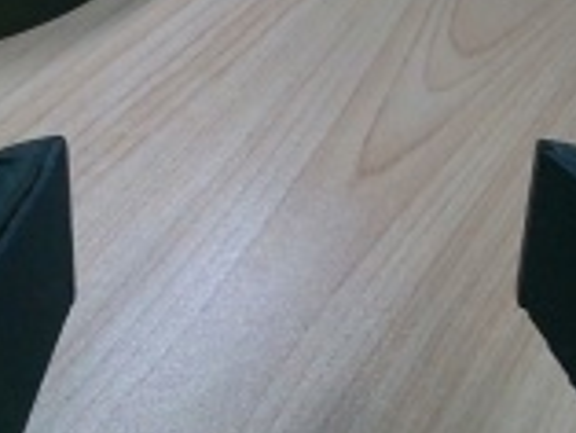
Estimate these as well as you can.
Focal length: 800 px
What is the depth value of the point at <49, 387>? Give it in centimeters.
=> 14.9
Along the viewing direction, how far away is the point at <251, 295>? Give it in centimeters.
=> 16.0
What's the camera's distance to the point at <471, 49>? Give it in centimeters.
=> 20.0
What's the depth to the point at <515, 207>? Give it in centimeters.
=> 17.0
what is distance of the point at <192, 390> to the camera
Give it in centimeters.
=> 14.8
